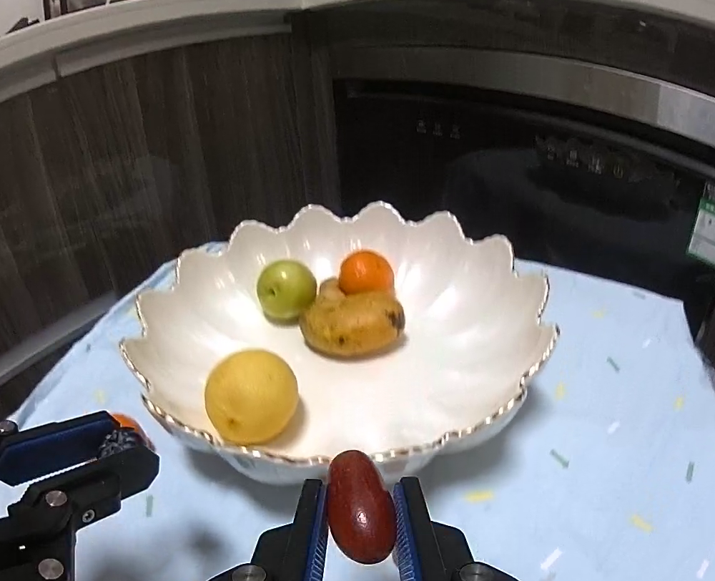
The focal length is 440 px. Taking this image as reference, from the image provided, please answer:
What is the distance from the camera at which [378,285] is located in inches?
13.84

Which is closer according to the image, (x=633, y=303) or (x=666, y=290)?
(x=633, y=303)

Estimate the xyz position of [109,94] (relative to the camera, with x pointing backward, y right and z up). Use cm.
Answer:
(-45.9, -30.6, 26.4)

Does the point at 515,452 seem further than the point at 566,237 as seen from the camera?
No

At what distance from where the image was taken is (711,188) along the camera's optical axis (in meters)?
0.33

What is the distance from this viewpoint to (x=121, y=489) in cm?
11.9

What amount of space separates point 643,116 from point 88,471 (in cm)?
51.4

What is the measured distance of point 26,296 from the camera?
1.499 ft

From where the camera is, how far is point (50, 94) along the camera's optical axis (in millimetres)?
400

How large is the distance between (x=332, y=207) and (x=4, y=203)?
53.3 cm

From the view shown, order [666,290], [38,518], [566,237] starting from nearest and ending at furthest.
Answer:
[38,518] < [666,290] < [566,237]

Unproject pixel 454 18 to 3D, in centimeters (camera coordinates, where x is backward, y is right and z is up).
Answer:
(-46.6, 11.6, 34.6)

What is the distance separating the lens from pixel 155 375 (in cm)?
25.0

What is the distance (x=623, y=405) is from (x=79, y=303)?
629mm

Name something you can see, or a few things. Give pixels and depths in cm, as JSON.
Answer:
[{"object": "bowl", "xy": [487, 311], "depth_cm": 32.2}, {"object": "red date", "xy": [362, 519], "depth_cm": 9.8}, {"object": "light blue cloth", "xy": [638, 441], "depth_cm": 23.3}]

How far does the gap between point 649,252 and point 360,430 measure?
38.7 cm

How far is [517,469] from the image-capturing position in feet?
0.76

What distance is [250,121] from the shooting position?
62.9 cm
